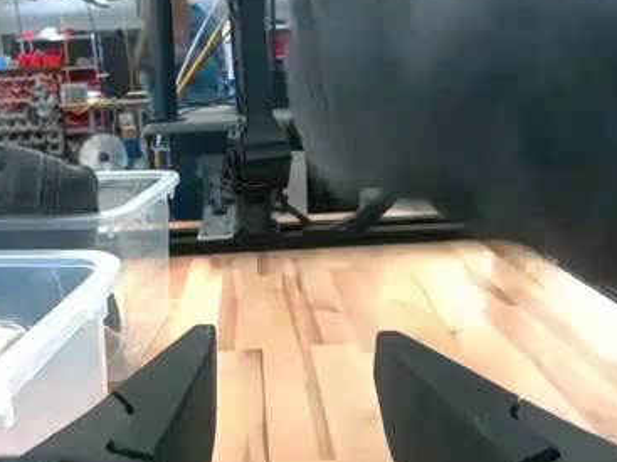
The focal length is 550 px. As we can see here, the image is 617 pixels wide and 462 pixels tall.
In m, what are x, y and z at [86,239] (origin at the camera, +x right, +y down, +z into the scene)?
(-0.158, 0.006, 0.372)

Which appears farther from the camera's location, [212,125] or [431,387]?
[212,125]

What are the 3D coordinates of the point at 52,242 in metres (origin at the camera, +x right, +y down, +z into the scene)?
(-0.183, 0.008, 0.373)

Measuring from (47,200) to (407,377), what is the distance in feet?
1.257

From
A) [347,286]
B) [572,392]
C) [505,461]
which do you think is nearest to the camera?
[505,461]

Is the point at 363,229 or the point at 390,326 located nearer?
the point at 390,326

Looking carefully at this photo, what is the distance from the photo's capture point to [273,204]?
0.756 m

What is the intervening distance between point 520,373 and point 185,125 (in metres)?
0.509

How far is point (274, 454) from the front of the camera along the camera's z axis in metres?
0.334

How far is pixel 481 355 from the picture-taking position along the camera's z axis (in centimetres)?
45.1

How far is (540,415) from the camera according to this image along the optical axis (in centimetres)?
7.3

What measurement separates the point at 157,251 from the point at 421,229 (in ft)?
1.310

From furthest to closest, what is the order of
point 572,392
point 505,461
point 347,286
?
point 347,286, point 572,392, point 505,461

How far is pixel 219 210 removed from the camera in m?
0.754

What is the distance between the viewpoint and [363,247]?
28.24 inches

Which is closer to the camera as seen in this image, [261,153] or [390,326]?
[390,326]

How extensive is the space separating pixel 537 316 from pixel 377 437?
238 mm

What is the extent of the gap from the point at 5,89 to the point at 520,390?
3.838 meters

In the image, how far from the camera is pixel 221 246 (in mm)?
693

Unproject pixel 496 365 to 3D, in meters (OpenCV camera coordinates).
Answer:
(0.146, 0.106, 0.436)

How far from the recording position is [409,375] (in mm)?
90

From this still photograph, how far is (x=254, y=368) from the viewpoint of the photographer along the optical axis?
1.396 ft

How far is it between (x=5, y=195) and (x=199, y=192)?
380 millimetres
